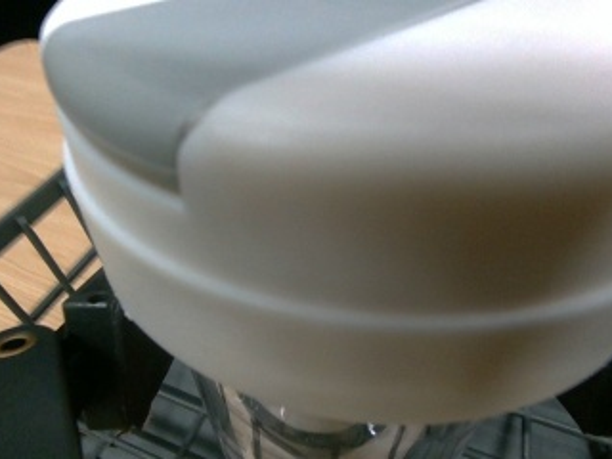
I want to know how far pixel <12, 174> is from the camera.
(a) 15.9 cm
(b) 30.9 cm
b
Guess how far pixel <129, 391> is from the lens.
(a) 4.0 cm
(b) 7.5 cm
b
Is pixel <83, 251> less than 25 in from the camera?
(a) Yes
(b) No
a
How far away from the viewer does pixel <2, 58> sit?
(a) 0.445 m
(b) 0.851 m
a
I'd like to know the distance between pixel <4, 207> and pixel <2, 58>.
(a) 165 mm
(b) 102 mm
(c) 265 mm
c
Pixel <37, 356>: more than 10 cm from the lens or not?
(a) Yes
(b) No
b
